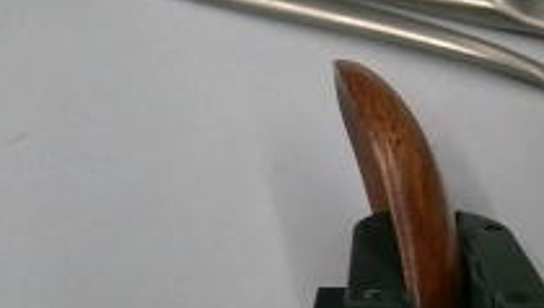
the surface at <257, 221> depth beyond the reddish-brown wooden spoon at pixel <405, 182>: 0.045m
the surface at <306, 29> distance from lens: 0.154m
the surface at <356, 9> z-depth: 0.148m
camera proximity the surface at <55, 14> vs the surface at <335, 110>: the surface at <335, 110>
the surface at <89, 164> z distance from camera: 0.148m
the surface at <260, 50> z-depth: 0.154m
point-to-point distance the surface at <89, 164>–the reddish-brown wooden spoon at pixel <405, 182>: 0.090m
